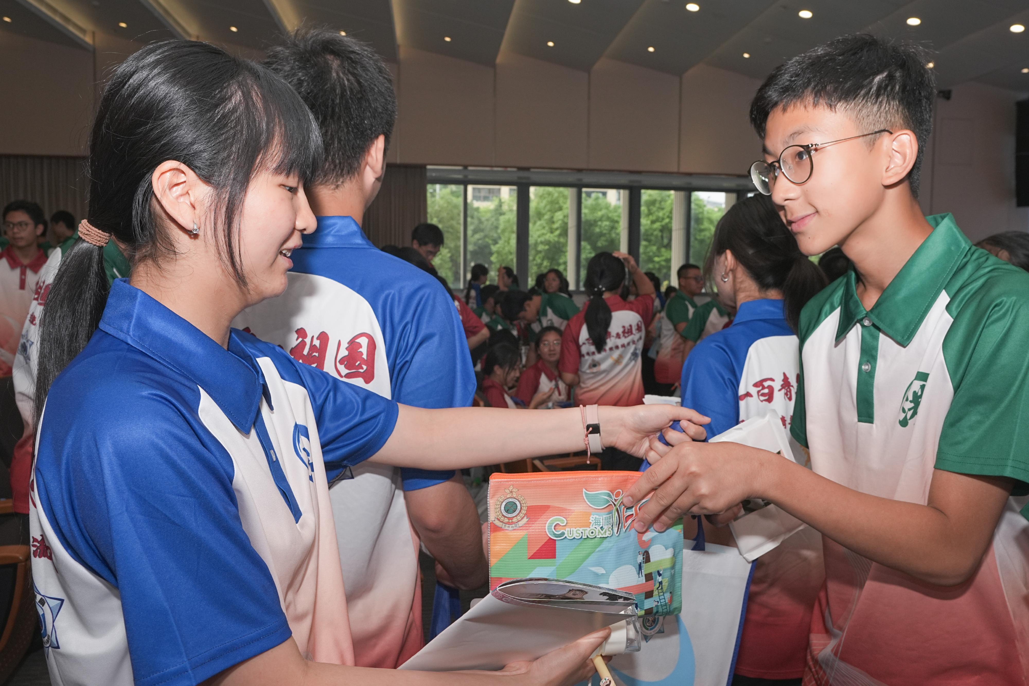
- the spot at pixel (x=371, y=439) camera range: 1.078 m
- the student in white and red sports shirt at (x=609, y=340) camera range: 3.458 m
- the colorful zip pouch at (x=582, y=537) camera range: 1.020 m
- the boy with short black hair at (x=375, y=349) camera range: 1.171 m
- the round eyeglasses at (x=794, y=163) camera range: 1.113 m
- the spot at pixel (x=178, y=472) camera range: 0.748 m
